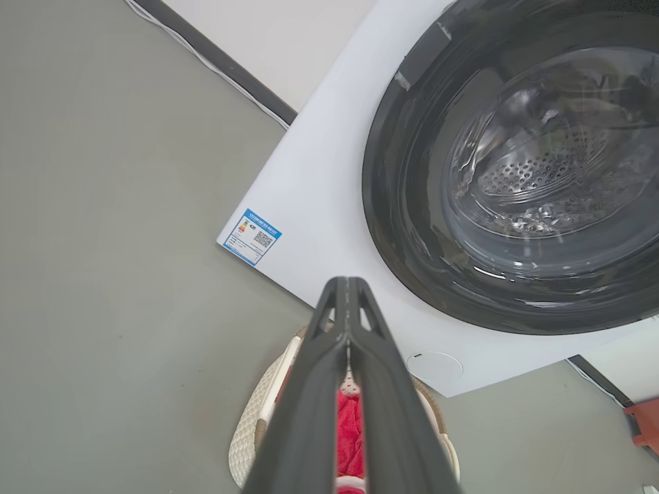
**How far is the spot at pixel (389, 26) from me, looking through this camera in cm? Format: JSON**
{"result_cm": 34.8}

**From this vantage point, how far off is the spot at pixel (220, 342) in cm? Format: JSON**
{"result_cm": 54.5}

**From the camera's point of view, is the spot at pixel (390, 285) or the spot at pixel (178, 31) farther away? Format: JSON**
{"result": "spot at pixel (178, 31)"}

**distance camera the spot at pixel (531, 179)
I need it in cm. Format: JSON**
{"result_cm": 43.9}

